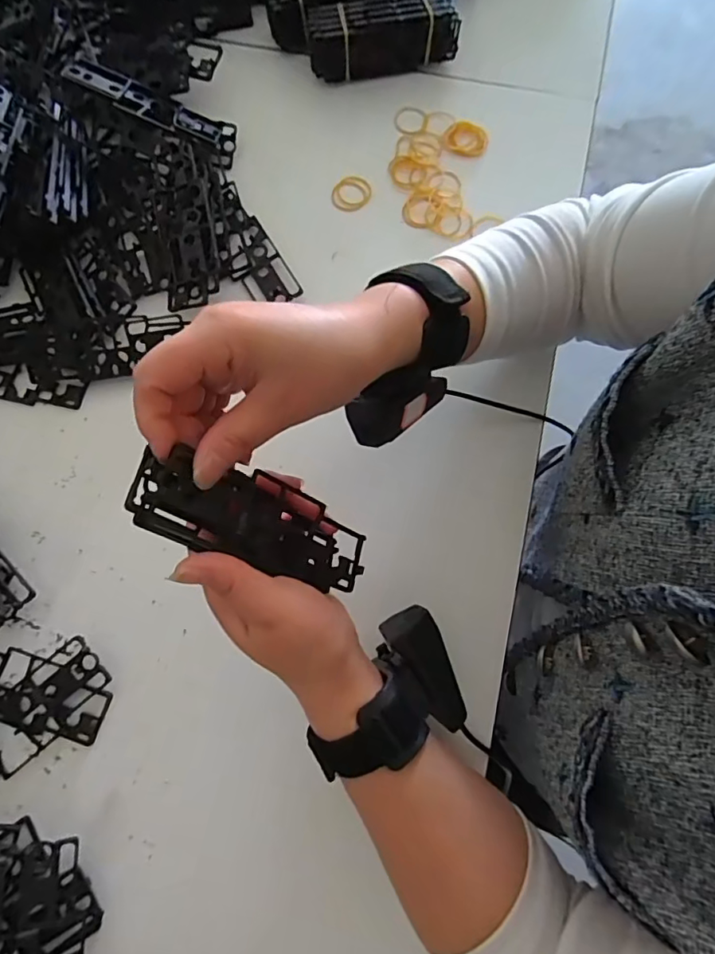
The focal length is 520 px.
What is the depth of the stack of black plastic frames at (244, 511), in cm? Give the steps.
Opposite edges: (128, 491), (364, 567)
Actual size: about 12.6 cm
Size in the image = sqrt((364 - 128)^2 + (567 - 491)^2) = 248 px
Distance from the camera = focal length * actual size / size in the image = 520 * 12.6 / 248 = 26.4 cm
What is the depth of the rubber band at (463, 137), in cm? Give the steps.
Opposite edges: (442, 139), (489, 139)
Actual size: about 4.0 cm
Size in the image = 489 - 442 = 47 px
Distance from the camera = focal length * actual size / size in the image = 520 * 4.0 / 47 = 44.3 cm
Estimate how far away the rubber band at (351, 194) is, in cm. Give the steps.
Opposite edges: (331, 194), (372, 194)
Actual size: about 3.5 cm
Size in the image = 372 - 331 = 41 px
Distance from the camera = focal length * actual size / size in the image = 520 * 3.5 / 41 = 44.4 cm
